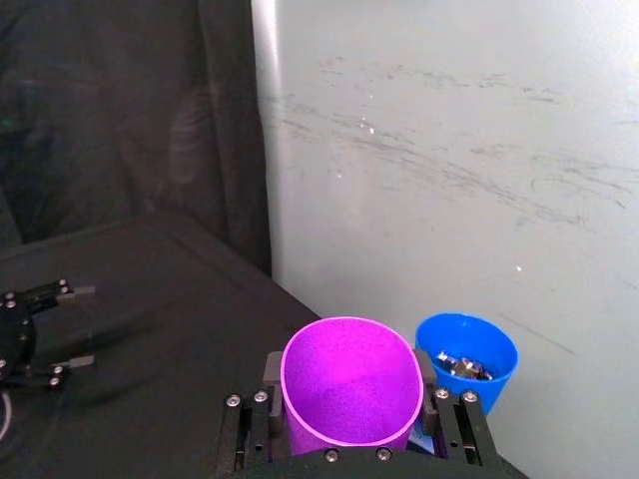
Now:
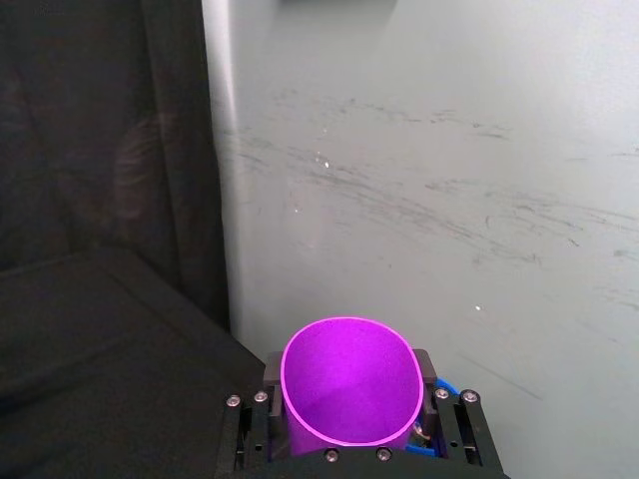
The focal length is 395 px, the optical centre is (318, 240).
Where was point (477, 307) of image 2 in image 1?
[518, 268]
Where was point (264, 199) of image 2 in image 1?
[307, 164]
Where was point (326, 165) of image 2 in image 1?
[371, 131]
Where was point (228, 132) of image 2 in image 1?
[272, 99]
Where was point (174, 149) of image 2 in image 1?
[223, 116]
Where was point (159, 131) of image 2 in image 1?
[210, 99]
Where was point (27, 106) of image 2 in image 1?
[94, 77]
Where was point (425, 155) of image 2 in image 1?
[472, 119]
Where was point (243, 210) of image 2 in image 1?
[286, 175]
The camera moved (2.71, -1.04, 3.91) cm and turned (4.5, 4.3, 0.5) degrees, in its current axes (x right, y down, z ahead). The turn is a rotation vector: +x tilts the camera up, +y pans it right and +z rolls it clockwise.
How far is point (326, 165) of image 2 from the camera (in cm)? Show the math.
In image 1: (371, 131)
Lens distortion: small
Corrected for the turn = (371, 131) rotated by (-4.5, -4.3, -0.5) degrees = (340, 164)
Parallax in x = 340 - 326 = 14 px
Pixels from centre = 340 - 318 = 22 px
Depth = (focal length * move right - pixels from centre * move ahead) / parallax = (395 * 2.71 - 22 * 3.91) / 14 = (1070.45 - 86.02) / 14 = 984.43 / 14 = 70.3 cm
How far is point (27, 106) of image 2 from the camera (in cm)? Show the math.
In image 1: (94, 77)
Lens distortion: small
Corrected for the turn = (94, 77) rotated by (-4.5, -4.3, -0.5) degrees = (59, 108)
Parallax in x = 59 - 27 = 32 px
Pixels from centre = 59 - 318 = -259 px
Depth = (focal length * move right - pixels from centre * move ahead) / parallax = (395 * 2.71 - (-259) * 3.91) / 32 = (1070.45 - (-1012.69)) / 32 = 2083.14 / 32 = 65.1 cm
